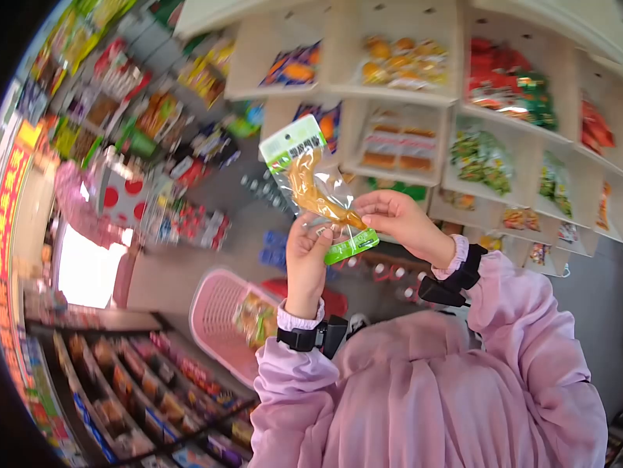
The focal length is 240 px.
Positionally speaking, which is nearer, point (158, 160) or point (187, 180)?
point (158, 160)

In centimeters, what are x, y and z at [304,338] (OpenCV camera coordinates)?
(-1.3, 14.6, 31.6)

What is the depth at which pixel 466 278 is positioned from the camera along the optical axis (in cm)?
25.3

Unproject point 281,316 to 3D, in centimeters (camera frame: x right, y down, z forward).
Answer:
(-4.4, 11.4, 32.0)

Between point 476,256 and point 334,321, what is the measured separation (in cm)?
22.3

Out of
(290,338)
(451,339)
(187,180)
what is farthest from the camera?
(187,180)

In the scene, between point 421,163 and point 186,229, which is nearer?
point 421,163

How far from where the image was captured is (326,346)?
33.6cm

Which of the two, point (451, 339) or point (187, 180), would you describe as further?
point (187, 180)

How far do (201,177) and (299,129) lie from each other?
40.25 inches

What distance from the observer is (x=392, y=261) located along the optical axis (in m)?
1.076

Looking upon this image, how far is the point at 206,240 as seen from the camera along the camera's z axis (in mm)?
1532

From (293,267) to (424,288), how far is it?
0.184m

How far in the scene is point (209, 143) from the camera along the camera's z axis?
972mm

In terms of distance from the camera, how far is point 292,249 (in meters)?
0.328

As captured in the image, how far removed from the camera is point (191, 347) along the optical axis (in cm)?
144.5

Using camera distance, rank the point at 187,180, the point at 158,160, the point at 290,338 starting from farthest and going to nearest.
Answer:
the point at 187,180
the point at 158,160
the point at 290,338

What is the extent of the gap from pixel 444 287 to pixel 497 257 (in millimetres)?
86

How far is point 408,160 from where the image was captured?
50.5cm

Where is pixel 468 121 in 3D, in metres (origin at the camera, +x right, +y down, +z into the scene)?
(0.388, -0.289, 0.461)

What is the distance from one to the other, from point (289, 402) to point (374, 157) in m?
0.525

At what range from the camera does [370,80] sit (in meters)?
0.358

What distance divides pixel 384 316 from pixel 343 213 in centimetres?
119.5
